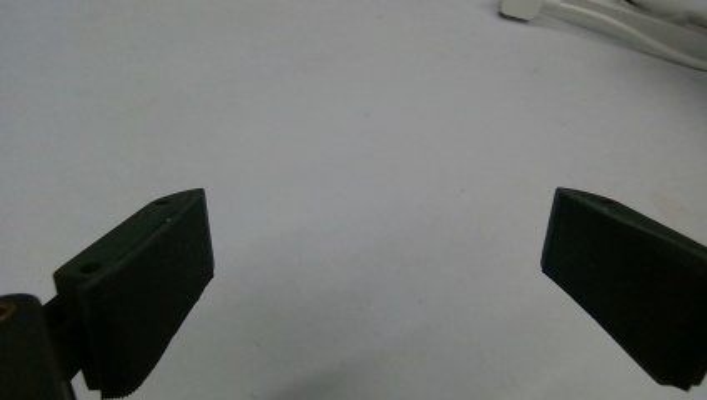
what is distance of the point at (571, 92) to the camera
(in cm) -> 28.2 centimeters
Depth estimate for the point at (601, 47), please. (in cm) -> 33.8 centimeters
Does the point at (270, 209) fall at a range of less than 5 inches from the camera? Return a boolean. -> False
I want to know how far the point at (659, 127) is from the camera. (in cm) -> 26.9 centimeters
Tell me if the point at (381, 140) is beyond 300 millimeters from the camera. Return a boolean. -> False
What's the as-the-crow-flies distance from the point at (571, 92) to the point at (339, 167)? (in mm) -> 207 millimeters
